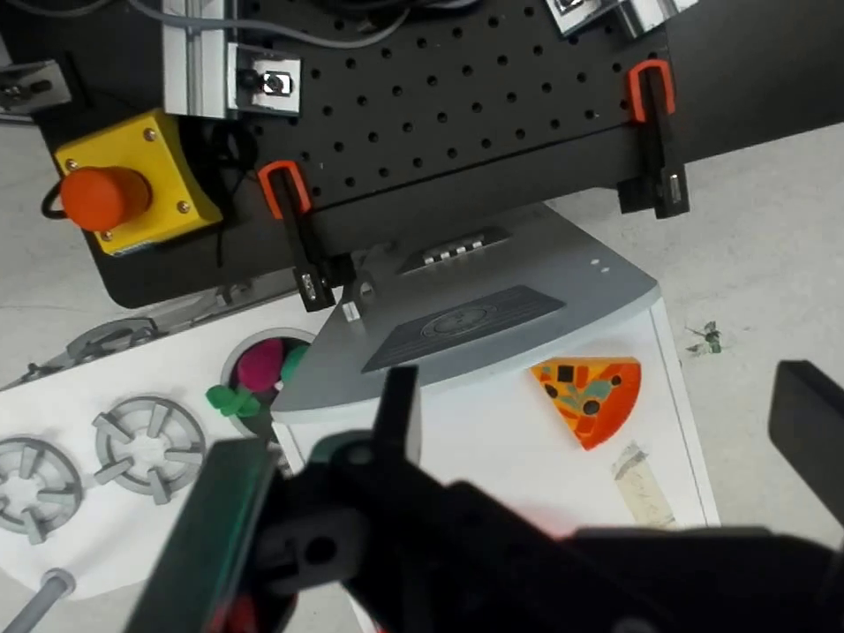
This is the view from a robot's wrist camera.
The real-world width of the yellow box at pixel (175, 190) is close to 8.0 centimeters.
The white counter at pixel (483, 437) appears at a camera distance of 41.9 centimeters.
The camera sees the yellow box at pixel (175, 190) at a depth of 42.0 centimeters.
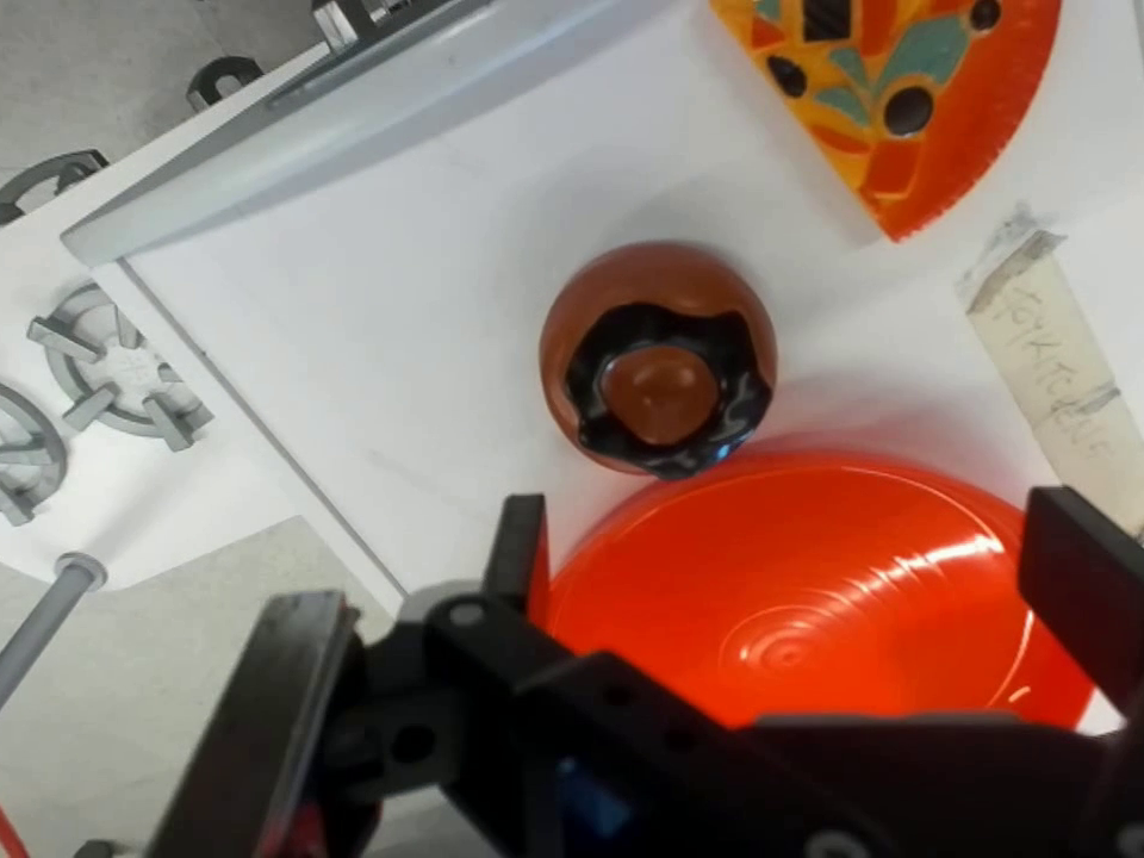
The real-world width of the donut at pixel (659, 387) is close to 5.8 centimeters.
The donut at pixel (659, 387) appears at a camera distance of 20.5 centimeters.
The camera sees the orange-red plate at pixel (810, 584) at a depth of 27.8 centimeters.
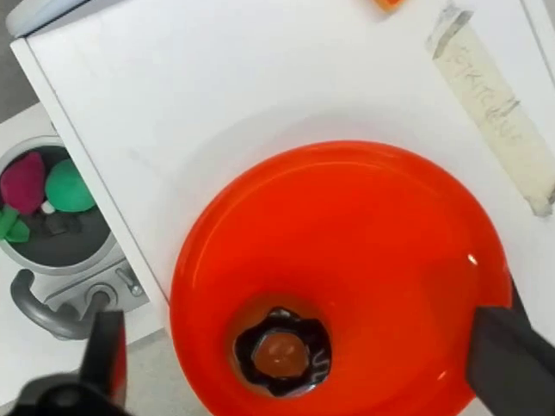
The donut at pixel (282, 353) appears at a camera distance of 34.5 centimeters.
The camera sees the tape at pixel (499, 113) at a depth of 33.8 centimeters.
